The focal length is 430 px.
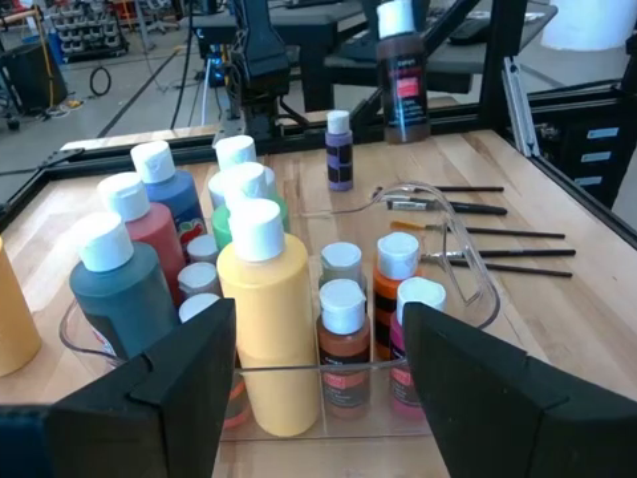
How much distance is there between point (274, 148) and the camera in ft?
2.251

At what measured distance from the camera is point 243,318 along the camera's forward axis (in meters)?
0.225

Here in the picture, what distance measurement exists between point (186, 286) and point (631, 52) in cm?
80.0

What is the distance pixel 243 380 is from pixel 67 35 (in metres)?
5.381

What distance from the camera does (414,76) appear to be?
1.049 feet

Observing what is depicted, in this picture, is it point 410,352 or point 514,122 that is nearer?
point 410,352

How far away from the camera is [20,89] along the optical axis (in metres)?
3.529

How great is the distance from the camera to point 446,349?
0.085 m

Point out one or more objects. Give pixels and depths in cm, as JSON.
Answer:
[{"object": "small purple bottle", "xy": [337, 146], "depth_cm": 53.7}]

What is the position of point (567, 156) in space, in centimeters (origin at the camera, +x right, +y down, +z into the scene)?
(40.7, -13.7, 74.3)

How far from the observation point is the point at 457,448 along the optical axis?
8.3 centimetres

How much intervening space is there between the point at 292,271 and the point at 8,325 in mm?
268

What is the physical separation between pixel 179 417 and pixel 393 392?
215 millimetres

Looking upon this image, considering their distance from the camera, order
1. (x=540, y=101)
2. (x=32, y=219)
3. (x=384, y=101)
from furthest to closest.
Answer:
(x=540, y=101) → (x=32, y=219) → (x=384, y=101)

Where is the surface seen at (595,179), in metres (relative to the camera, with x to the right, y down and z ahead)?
(0.470, -0.101, 0.774)

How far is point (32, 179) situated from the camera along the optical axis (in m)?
0.643

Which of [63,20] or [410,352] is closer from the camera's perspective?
[410,352]

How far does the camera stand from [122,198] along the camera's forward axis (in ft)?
0.826
